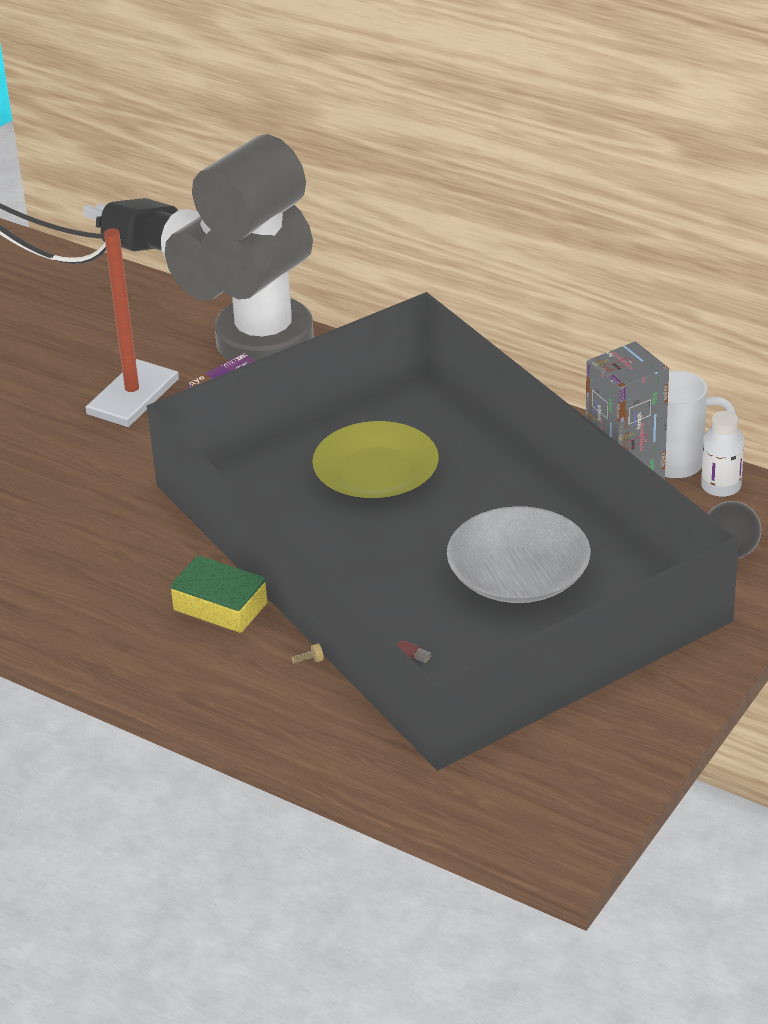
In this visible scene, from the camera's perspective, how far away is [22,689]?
3.95 meters

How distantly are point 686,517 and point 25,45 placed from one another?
4.839 feet

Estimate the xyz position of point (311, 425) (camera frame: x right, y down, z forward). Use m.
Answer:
(-0.090, -0.107, 2.996)

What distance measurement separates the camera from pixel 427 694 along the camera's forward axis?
2467 mm

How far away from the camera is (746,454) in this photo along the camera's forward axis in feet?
10.84

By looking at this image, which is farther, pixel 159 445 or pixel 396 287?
pixel 396 287

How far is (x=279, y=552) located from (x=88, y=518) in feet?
1.05

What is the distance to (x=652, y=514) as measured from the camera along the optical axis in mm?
2736

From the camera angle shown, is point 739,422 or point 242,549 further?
point 739,422

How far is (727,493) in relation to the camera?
285.6 centimetres

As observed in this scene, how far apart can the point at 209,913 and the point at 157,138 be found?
3.775ft

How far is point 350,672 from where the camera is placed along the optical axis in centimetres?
262.1

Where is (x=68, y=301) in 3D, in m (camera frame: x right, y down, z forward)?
(-0.424, -0.283, 3.240)

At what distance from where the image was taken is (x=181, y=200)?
143.02 inches

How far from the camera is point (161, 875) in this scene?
3.62 m

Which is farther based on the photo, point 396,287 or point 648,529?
point 396,287

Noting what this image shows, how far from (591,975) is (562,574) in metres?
0.91
